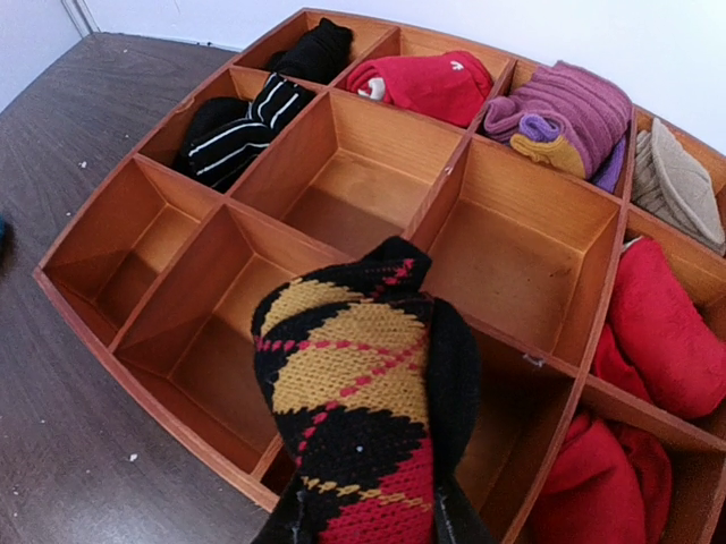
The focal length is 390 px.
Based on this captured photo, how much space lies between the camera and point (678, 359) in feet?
0.396

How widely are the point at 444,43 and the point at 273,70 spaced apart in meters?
0.114

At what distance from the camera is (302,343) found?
0.272 feet

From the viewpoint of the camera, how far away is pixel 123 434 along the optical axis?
0.544 feet

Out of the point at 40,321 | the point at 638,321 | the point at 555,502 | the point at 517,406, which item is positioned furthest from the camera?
the point at 40,321

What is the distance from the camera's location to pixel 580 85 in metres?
0.170

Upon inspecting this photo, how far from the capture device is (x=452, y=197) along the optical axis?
0.636 feet

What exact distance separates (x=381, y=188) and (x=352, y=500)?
178 millimetres

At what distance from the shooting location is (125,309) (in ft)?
0.639

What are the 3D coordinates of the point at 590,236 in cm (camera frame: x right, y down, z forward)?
(11.5, -1.7, 17.7)

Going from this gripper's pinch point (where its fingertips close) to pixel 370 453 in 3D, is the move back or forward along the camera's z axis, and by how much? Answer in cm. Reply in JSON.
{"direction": "back", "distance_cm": 2.2}

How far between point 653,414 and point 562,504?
4.8 cm

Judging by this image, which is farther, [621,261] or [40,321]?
[40,321]

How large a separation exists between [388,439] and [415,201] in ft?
0.523

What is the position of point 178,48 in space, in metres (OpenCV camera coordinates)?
(-0.210, -0.245, 0.343)

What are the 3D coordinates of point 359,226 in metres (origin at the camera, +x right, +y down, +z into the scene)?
(-0.005, -0.023, 0.208)

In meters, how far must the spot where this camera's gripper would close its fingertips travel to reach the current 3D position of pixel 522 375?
0.076

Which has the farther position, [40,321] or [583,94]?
[40,321]

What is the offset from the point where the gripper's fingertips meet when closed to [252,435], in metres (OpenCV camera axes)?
(-0.055, 0.022, 0.068)

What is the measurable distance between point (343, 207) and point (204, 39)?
311 millimetres

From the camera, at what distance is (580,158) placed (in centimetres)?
16.0

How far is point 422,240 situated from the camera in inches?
6.76

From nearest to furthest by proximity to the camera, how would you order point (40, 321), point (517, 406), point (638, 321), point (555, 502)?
point (555, 502) → point (638, 321) → point (517, 406) → point (40, 321)

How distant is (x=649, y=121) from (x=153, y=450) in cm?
33.9

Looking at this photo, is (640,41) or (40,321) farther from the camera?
(40,321)

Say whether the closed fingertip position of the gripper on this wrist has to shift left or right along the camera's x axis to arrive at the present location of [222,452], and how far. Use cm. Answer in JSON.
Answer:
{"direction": "left", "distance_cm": 5.3}

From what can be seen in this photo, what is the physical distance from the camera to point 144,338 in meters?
0.150
